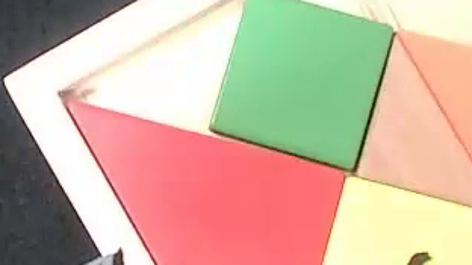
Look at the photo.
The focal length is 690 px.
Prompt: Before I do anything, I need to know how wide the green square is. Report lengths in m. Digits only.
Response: 0.035

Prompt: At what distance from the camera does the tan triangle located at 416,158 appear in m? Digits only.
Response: 0.160

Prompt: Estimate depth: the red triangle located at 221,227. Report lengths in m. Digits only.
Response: 0.162

